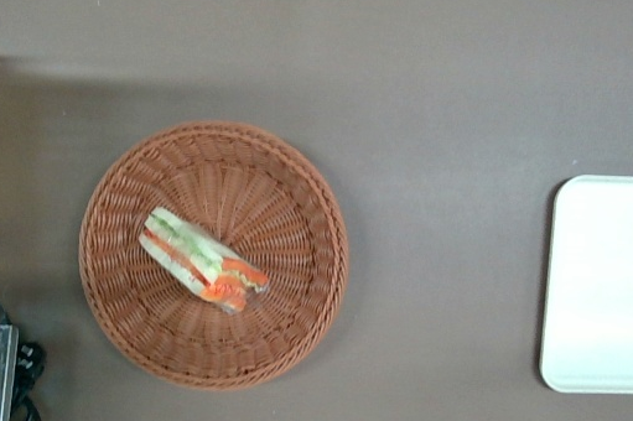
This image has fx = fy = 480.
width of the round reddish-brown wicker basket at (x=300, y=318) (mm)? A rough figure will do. 292
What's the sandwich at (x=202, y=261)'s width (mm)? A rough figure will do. 54
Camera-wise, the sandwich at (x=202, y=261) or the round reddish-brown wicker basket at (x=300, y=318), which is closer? sandwich
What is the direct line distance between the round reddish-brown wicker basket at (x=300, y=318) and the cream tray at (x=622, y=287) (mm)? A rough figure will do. 395
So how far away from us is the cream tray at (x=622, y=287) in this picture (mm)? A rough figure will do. 583
